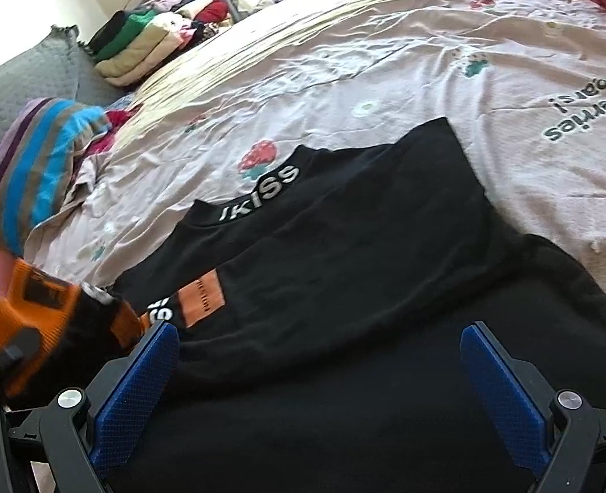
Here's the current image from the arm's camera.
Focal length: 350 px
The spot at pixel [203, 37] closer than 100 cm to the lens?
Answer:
no
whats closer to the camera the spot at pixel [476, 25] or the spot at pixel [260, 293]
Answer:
the spot at pixel [260, 293]
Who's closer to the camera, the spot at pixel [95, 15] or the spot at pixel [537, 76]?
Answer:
the spot at pixel [537, 76]
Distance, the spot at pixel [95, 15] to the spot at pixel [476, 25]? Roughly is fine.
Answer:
279 cm
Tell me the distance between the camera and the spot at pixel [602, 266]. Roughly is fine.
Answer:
14 cm
